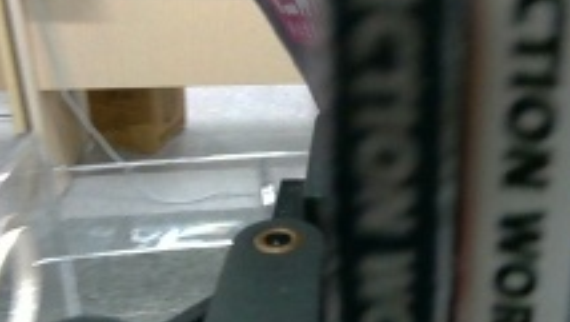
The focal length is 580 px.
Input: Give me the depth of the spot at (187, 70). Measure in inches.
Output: 56.6 inches
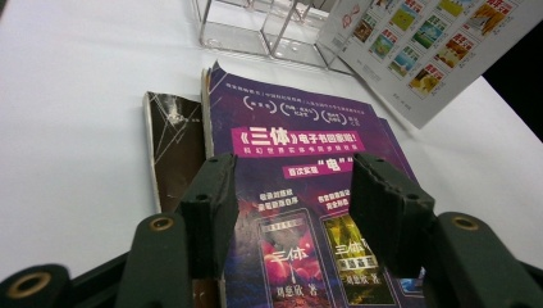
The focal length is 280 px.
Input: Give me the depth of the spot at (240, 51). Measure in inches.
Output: 11.7 inches
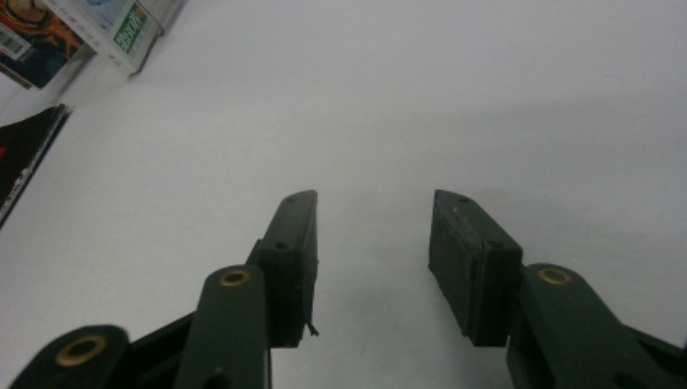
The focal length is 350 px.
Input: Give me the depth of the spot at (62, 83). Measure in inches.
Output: 13.5 inches
